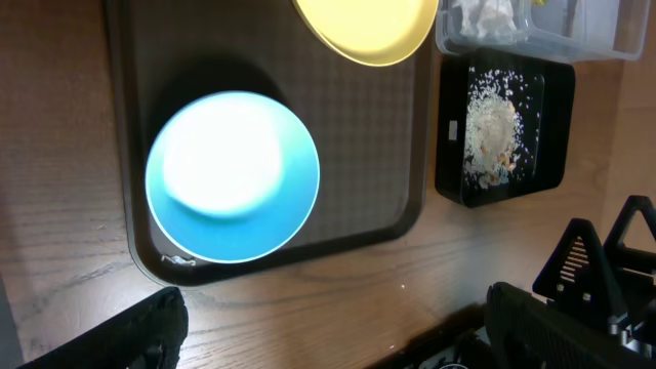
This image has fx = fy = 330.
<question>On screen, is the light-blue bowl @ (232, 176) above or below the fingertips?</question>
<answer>above</answer>
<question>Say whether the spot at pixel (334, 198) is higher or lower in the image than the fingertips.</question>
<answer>higher</answer>
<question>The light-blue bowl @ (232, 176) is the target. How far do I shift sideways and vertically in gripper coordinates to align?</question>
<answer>80 mm left, then 42 mm down</answer>
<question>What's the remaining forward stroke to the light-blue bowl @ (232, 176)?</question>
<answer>177 mm</answer>
